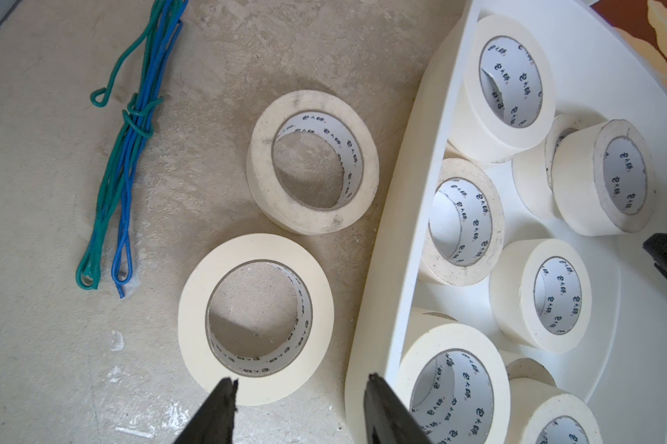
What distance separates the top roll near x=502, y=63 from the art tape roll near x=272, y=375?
Around 34.9 cm.
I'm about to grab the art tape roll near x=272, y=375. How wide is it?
About 11.4 cm across.
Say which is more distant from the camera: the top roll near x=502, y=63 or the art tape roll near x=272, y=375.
That would be the top roll.
